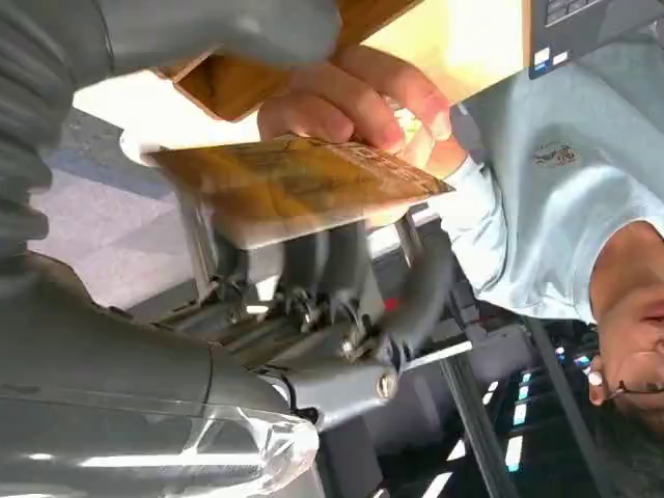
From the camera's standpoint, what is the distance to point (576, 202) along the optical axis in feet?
1.987

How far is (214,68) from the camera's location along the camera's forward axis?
9.73 inches

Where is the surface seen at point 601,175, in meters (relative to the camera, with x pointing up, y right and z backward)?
(0.100, 0.368, -0.595)

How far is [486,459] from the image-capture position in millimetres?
3113

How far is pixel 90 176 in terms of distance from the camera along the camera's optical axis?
1.789m

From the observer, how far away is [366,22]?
0.686ft

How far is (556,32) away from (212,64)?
408mm

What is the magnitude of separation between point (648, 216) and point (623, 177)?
0.203 feet

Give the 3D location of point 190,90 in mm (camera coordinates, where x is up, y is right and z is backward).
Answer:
(81, -72, -231)

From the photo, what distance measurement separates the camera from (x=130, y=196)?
198.7cm

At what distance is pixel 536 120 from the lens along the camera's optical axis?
64.3 centimetres

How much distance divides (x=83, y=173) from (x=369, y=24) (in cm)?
184.1

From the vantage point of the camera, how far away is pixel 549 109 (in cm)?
63.8

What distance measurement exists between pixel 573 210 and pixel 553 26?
0.826 ft

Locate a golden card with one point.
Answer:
(298, 181)
